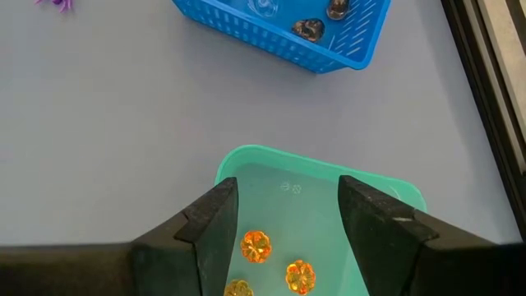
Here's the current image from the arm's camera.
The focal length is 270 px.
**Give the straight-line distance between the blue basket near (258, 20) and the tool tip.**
The blue basket near (258, 20) sits 11.2 cm from the gripper's fingertips.

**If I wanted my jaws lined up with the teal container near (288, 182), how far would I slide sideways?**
For the fingers to line up with the teal container near (288, 182), the hand should shift 1.0 cm to the right.

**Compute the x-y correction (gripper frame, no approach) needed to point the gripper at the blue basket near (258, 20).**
The sideways and vertical offset from the gripper's axis to the blue basket near (258, 20) is 1.3 cm to the left and 7.2 cm up.

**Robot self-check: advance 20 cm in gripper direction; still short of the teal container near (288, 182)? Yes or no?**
no

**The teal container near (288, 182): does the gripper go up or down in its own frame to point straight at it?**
To aim directly at the teal container near (288, 182), the end effector must shift, in its own frame, down.

